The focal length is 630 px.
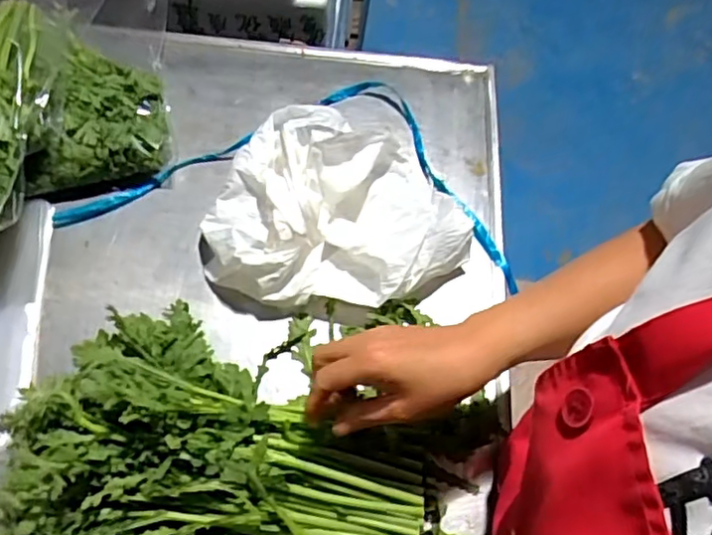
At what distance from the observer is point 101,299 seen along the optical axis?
0.578 meters

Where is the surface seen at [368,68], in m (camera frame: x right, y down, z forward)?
(0.015, -0.226, 0.710)

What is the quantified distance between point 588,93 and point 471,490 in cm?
158.1

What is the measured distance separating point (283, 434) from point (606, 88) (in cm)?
167.8

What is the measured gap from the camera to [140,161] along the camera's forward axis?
62.4 centimetres

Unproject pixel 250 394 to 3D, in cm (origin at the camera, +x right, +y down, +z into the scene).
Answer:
(-9.0, 10.8, 53.6)

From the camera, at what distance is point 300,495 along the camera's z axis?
0.461 metres

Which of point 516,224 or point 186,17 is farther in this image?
point 516,224

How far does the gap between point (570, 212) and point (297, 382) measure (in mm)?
1315

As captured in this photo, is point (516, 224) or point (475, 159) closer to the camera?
point (475, 159)

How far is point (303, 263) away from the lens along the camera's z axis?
0.571 metres

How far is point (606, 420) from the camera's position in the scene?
275 mm

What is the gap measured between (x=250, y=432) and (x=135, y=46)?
508 mm

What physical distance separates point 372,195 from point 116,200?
0.257 meters

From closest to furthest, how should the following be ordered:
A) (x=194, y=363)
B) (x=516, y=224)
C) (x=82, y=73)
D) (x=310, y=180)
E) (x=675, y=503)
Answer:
(x=675, y=503)
(x=194, y=363)
(x=310, y=180)
(x=82, y=73)
(x=516, y=224)

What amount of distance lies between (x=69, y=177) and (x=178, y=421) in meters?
0.298

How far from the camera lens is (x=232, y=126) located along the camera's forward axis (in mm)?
684

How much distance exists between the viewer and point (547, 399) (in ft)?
1.038

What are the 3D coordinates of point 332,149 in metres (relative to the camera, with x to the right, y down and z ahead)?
(-0.022, -0.108, 0.573)

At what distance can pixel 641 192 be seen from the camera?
1687mm

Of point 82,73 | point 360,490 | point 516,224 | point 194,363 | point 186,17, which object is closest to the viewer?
point 360,490

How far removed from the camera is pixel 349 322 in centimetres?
57.6

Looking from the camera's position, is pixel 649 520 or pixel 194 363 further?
pixel 194 363
